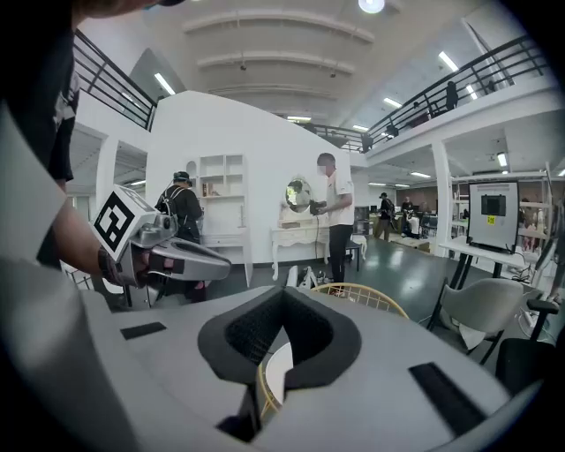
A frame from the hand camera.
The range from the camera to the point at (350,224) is 1.32m.
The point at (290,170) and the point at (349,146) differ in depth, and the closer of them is the point at (290,170).
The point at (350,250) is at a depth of 2.38m.
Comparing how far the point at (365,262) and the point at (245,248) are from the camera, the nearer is the point at (245,248).
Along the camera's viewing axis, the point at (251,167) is 2.03m out.
